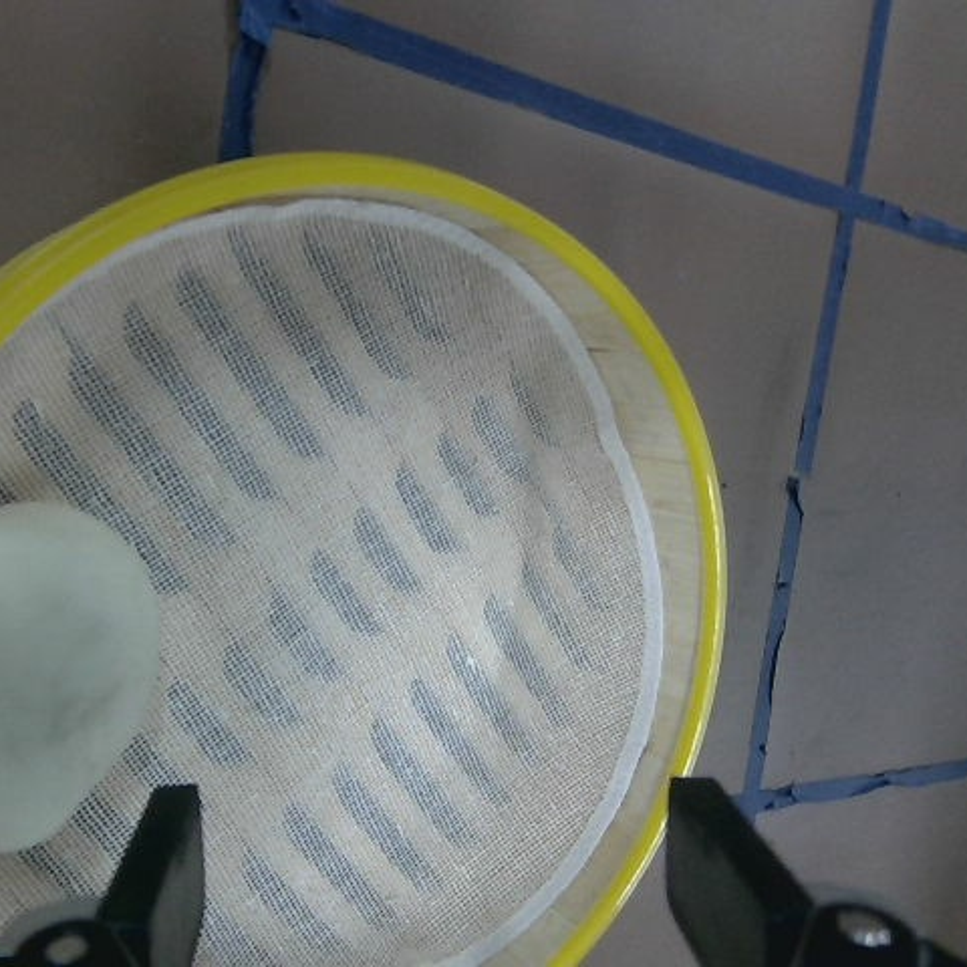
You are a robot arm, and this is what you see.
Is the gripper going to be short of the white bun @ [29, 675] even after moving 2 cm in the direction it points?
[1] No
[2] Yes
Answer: [2] Yes
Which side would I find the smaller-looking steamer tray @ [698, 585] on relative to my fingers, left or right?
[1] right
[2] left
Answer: [1] right
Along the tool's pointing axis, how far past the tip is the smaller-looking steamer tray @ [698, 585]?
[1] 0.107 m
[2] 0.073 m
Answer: [1] 0.107 m
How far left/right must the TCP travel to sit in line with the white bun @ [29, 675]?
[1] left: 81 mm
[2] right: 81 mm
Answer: [1] left: 81 mm
